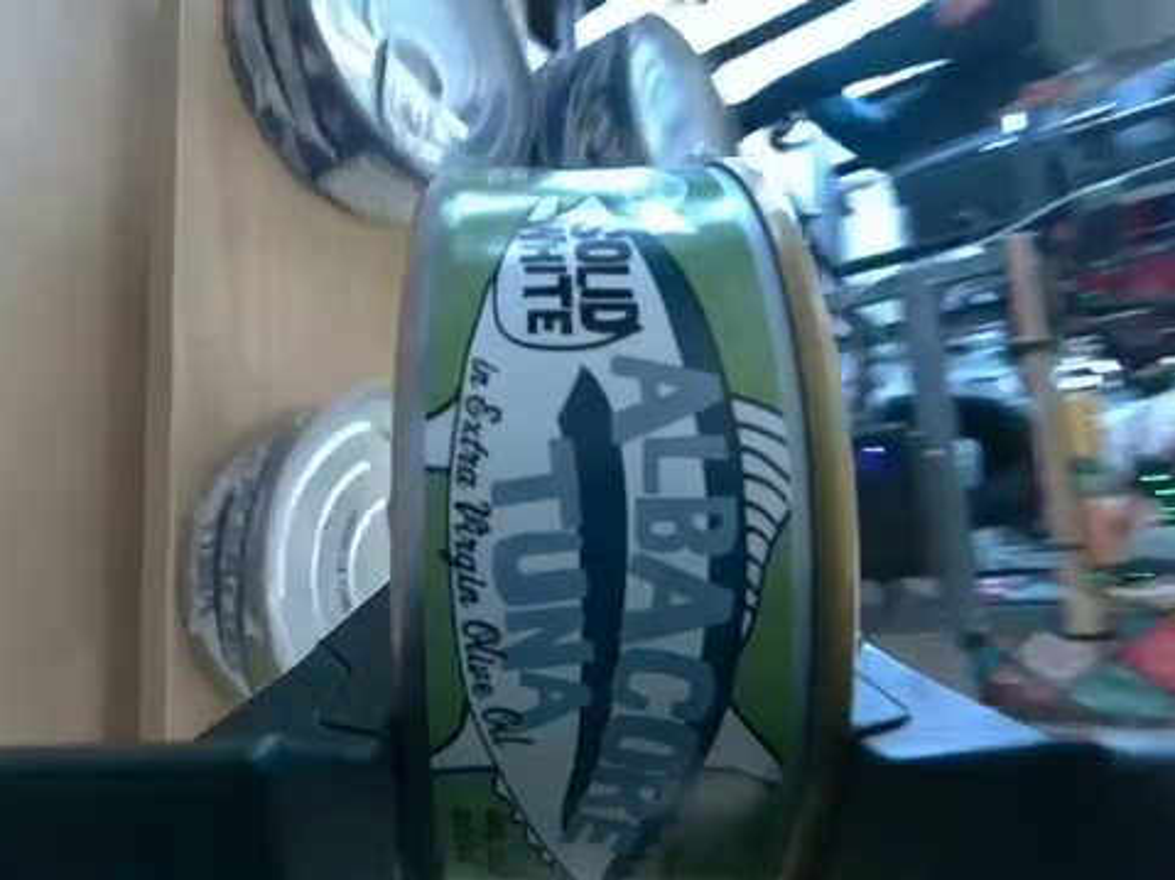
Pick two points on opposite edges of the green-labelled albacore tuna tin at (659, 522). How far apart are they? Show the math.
Actual size ≈ 3.9 cm
Opposite edges: (393, 522), (854, 522)
Apparent size = 854 − 393 = 461 px
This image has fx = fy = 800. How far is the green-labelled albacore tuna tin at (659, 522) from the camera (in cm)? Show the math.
Distance from the camera = focal length × actual size ÷ apparent size = 800 × 3.9 ÷ 461 = 6.8 cm
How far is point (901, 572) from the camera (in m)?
2.556
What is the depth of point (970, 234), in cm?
304.8
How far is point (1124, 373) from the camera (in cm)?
291.2
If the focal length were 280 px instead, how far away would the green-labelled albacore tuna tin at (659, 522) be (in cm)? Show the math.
Distance from the camera = focal length × actual size ÷ apparent size = 280 × 3.9 ÷ 461 = 2.4 cm
